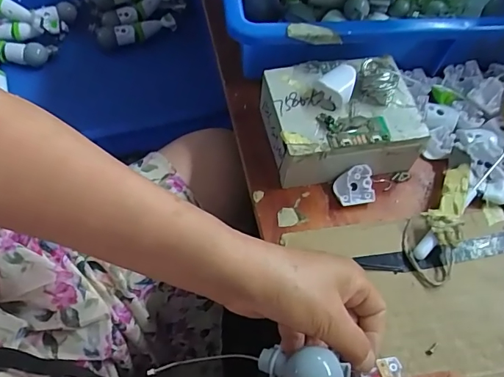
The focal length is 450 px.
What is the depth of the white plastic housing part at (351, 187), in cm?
38.8
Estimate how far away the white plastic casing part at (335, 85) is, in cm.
37.9
